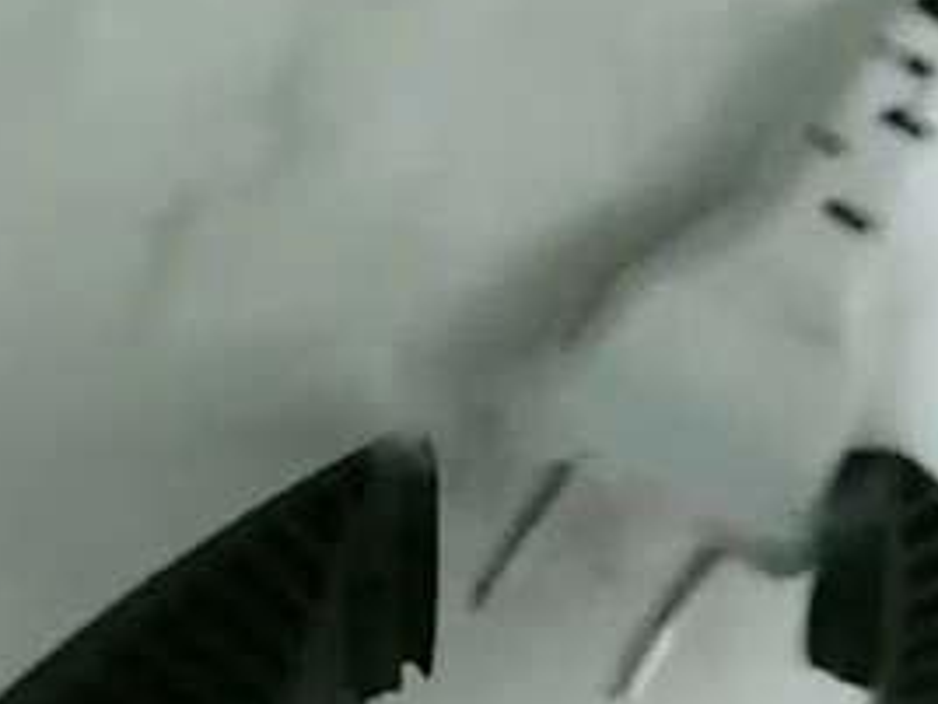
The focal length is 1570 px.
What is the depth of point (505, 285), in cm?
12.7
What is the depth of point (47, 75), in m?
0.125
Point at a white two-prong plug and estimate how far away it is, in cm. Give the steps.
Location: (708, 387)
Edge pixels: (616, 297), (856, 383)
Size in pixels = sqrt((856 - 616)^2 + (383 - 297)^2) = 255 px
Actual size: about 2.0 cm
Distance from the camera = focal length * actual size / size in pixels = 1570 * 2.0 / 255 = 12.3 cm
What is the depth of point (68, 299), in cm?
13.0
